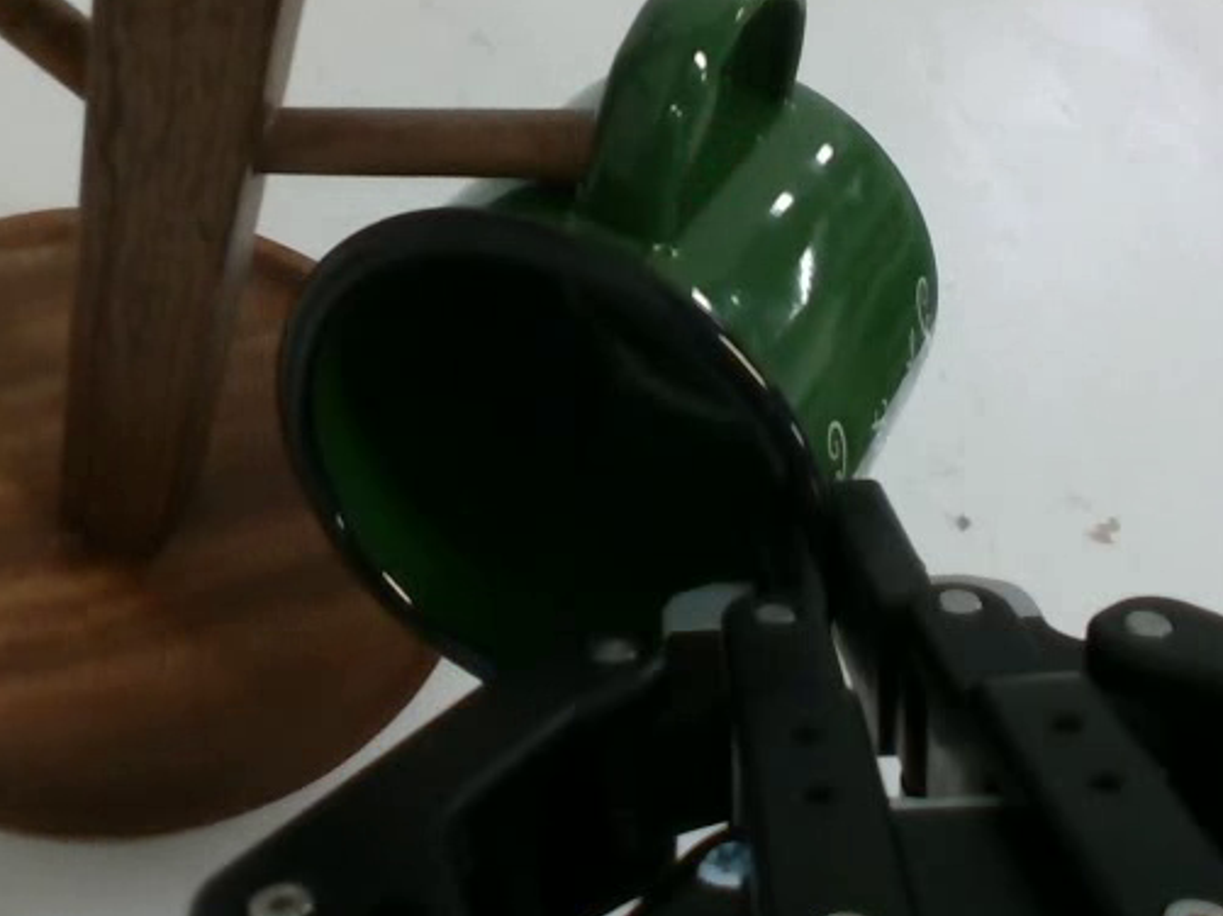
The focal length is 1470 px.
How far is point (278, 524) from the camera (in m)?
0.325
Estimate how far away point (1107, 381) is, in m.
0.450
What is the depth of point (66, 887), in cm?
28.2
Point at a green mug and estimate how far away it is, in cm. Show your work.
Pixel: (566, 403)
Edges: (358, 567), (875, 144)
Apparent size = √((875 − 358)² + (567 − 144)²) = 668 px
Physical size ≈ 10.4 cm
Distance = focal length × physical size ÷ apparent size = 1470 × 10.4 ÷ 668 = 22.9 cm
